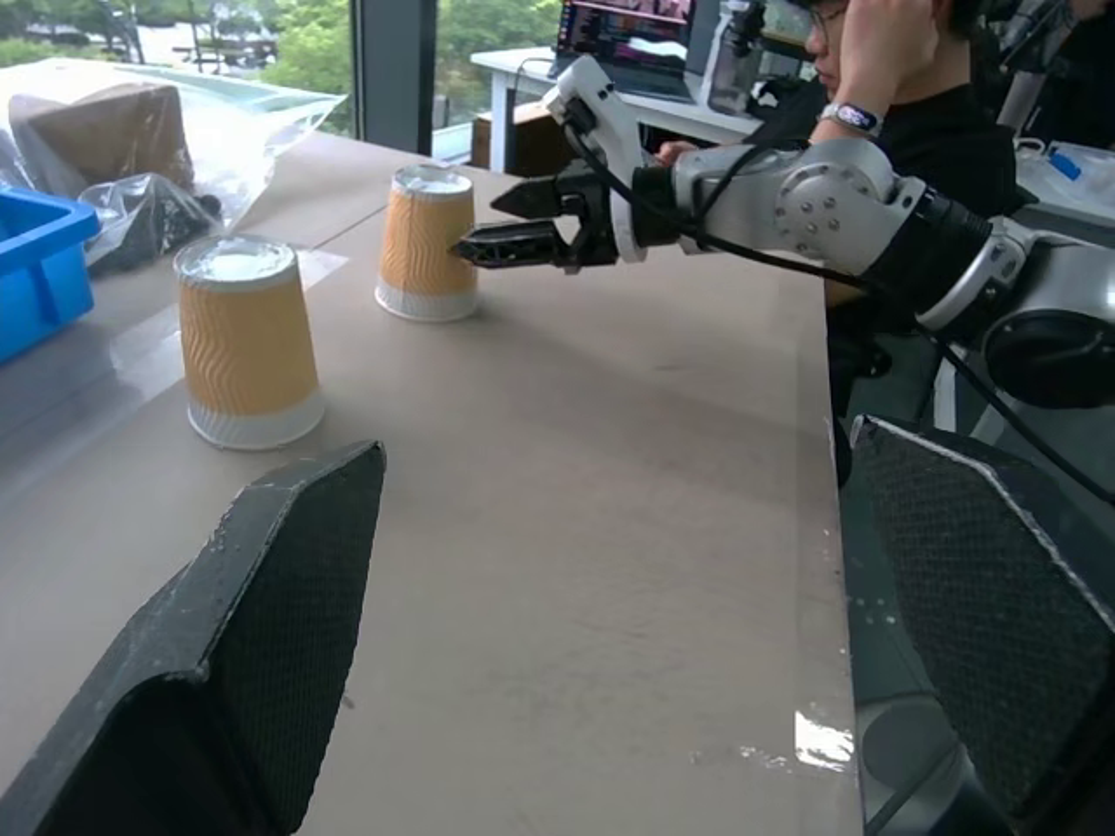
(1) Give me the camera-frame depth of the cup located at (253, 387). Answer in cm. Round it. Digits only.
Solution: 32
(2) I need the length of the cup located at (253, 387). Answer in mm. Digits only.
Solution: 102
